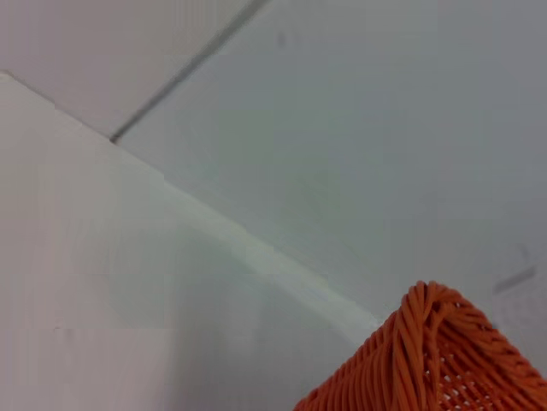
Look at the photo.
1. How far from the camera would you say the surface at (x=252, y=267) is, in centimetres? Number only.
41.6
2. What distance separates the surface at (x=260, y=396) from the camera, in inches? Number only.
13.4
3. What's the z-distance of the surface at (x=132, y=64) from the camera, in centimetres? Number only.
32.2
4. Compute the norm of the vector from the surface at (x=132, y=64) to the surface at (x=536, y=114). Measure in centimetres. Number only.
28.4
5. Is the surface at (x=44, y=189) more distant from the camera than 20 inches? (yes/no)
No.
